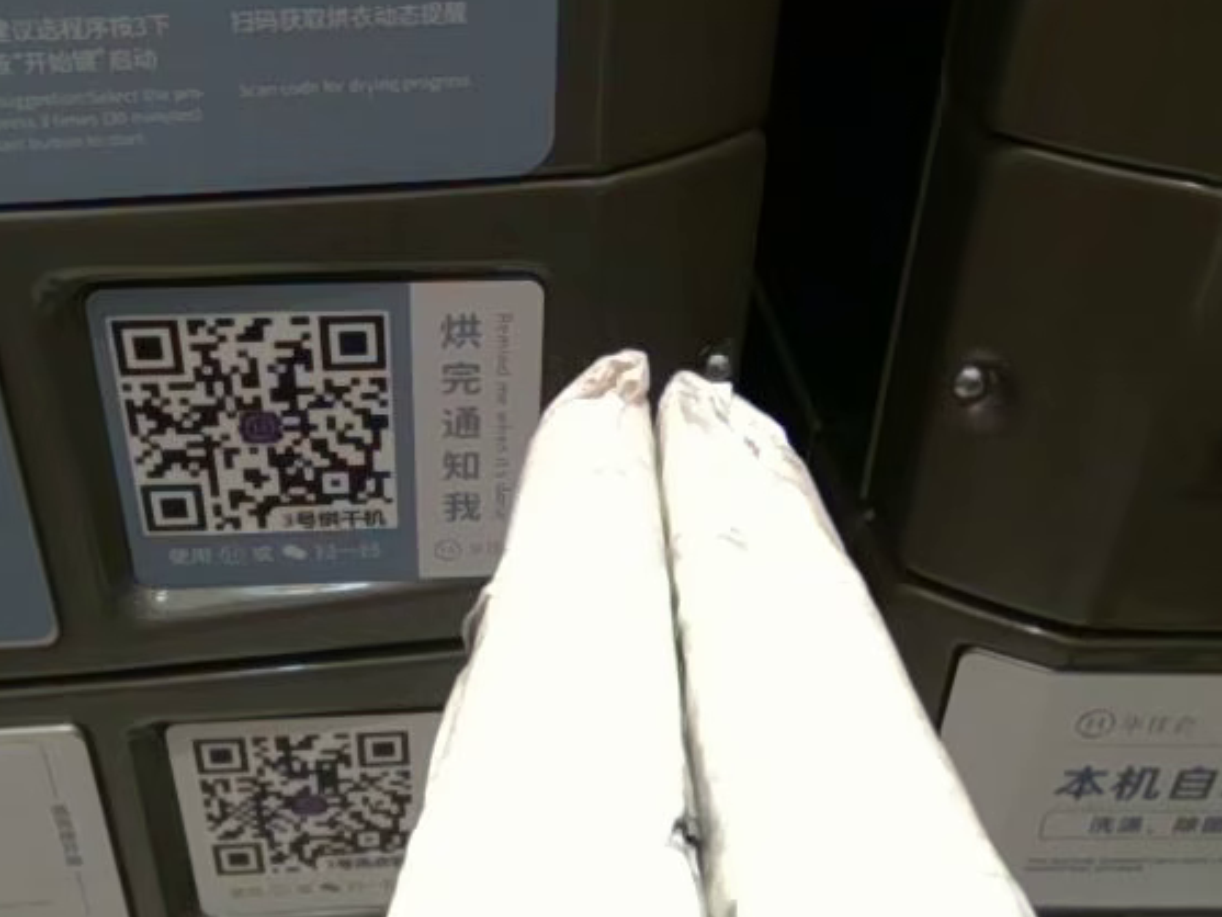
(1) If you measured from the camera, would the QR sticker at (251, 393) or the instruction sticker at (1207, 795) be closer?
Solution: QR sticker
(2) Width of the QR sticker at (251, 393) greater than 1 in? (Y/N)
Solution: Y
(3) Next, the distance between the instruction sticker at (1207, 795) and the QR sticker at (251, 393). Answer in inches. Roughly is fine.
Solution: 12
